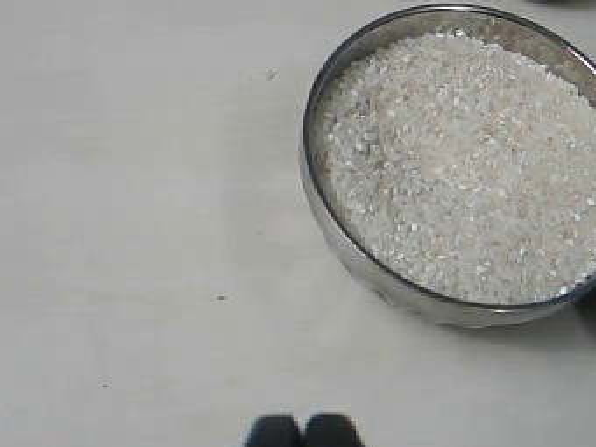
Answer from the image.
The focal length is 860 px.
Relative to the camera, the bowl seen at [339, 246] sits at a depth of 12.9 in.
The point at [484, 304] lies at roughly 12.1 in from the camera.
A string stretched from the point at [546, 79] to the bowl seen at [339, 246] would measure 4.8 in.
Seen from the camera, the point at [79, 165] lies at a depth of 15.1 in.
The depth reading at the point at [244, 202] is 15.3 in.
